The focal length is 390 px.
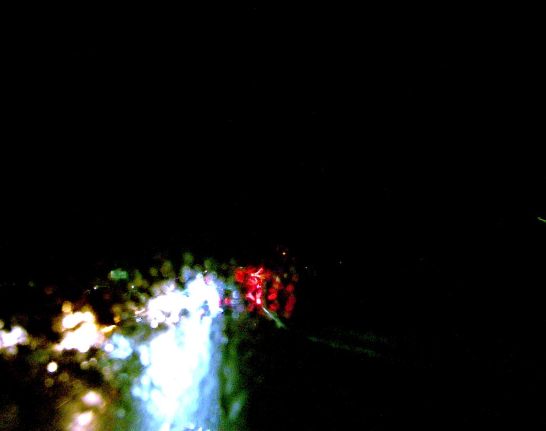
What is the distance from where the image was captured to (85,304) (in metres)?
8.50

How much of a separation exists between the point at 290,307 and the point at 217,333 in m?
32.8

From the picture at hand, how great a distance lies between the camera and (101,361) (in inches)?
257

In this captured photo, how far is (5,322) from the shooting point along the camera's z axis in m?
5.66

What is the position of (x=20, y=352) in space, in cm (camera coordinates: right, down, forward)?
(-408, 215, 570)

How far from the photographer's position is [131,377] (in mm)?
6073

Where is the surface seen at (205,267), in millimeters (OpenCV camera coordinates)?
(-2242, 1692, 12756)

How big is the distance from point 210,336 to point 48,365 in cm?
561

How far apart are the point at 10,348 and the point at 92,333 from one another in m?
1.28

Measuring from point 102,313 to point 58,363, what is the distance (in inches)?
70.7

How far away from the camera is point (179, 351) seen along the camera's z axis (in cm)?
832

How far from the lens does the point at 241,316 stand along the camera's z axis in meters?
12.6

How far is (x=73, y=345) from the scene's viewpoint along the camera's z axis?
6.10 metres

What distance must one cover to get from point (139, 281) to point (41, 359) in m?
8.14

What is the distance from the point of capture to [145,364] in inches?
276

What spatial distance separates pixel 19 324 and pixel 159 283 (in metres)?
8.05

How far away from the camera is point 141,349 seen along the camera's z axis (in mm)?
8729

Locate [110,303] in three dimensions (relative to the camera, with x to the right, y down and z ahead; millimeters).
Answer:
(-3671, 1910, 8336)
